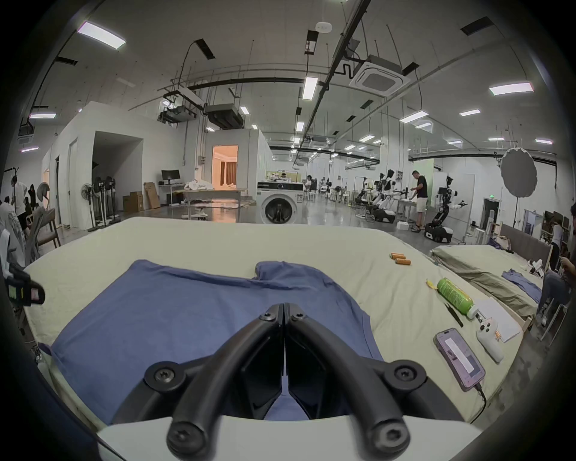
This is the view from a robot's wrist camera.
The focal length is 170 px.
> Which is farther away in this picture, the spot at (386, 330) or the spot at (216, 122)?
the spot at (216, 122)
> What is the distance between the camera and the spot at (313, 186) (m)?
7.64 metres
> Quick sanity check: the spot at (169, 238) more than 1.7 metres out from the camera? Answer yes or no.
no
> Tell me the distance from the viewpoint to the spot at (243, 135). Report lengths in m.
6.10 metres
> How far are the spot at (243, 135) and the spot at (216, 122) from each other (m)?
1.30 metres
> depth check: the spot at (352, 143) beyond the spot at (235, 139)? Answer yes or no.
yes
